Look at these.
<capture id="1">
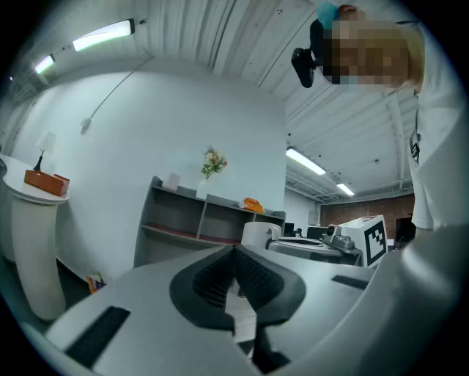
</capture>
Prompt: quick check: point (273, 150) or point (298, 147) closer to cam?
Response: point (273, 150)

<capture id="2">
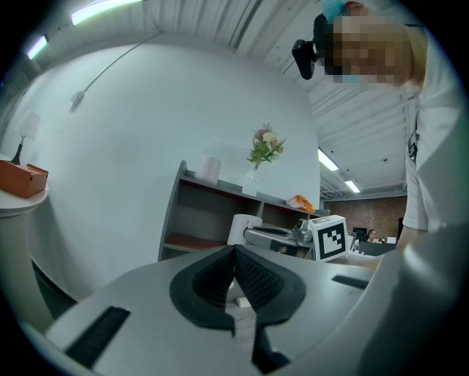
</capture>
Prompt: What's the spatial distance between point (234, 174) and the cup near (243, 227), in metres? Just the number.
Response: 0.355

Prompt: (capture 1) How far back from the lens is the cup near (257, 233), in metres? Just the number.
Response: 0.167

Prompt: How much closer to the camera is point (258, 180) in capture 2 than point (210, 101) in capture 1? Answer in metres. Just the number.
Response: 0.355

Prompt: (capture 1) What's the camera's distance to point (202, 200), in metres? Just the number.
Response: 0.594

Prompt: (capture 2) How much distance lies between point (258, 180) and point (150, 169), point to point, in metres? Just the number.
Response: 0.539

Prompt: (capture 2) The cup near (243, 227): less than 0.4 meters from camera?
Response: Yep

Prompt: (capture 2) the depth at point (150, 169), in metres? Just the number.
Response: 0.421

